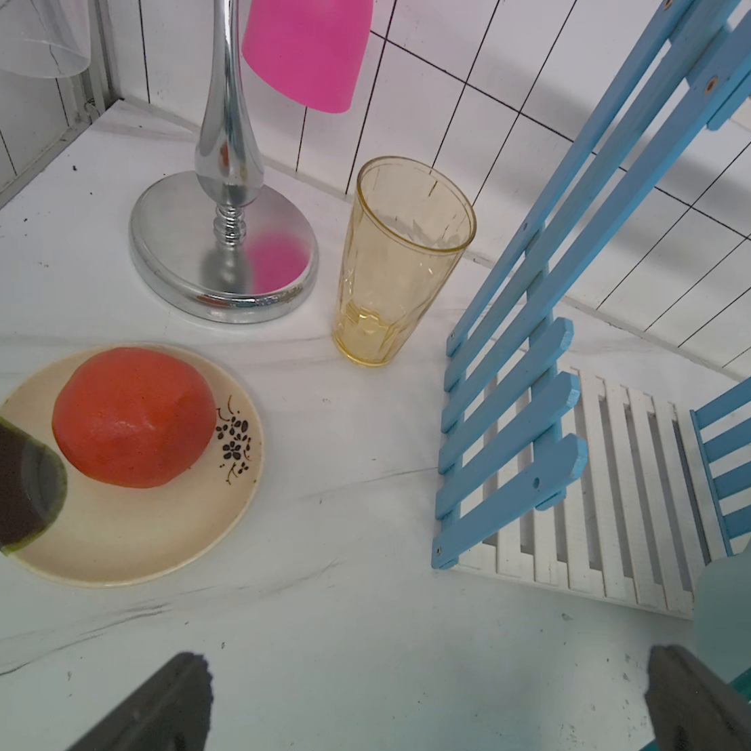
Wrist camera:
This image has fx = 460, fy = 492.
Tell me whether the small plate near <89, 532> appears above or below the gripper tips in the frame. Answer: The small plate near <89, 532> appears above the gripper tips in the frame.
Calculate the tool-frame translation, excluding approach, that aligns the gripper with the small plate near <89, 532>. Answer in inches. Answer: You'd move 7.2 in left and 3.5 in down.
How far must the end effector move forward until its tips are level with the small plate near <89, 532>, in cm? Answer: Estimated 14.1 cm.
